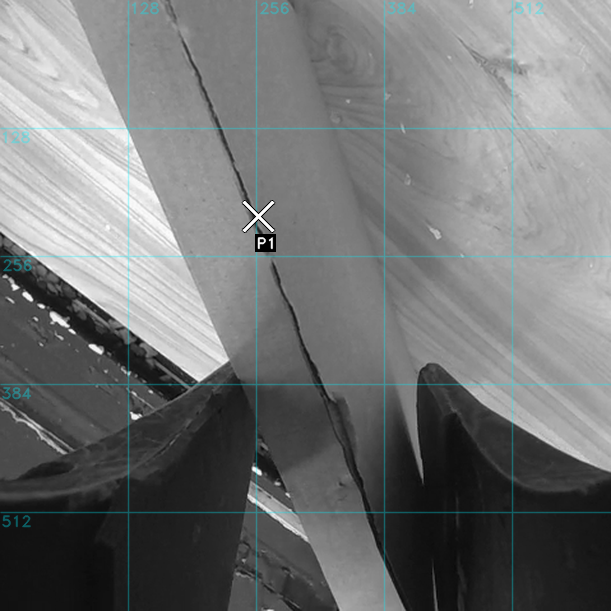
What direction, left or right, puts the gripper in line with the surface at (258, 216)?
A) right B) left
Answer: B) left
